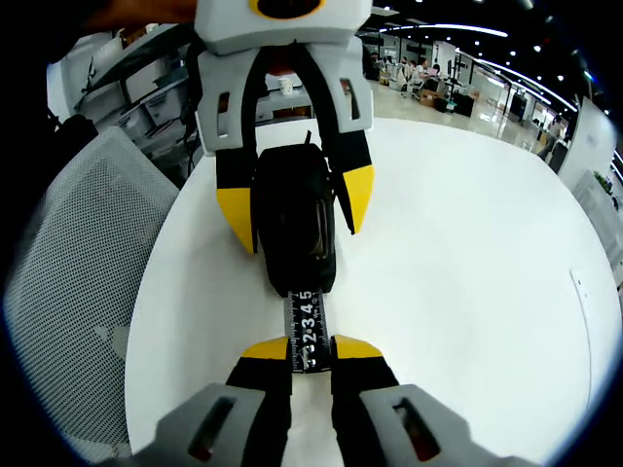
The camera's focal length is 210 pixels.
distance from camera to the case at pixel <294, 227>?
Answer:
110 mm
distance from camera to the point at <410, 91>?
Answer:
3374 mm
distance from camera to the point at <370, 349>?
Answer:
87 mm
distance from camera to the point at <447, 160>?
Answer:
274 mm
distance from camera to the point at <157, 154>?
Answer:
961 mm
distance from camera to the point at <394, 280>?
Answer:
153 mm
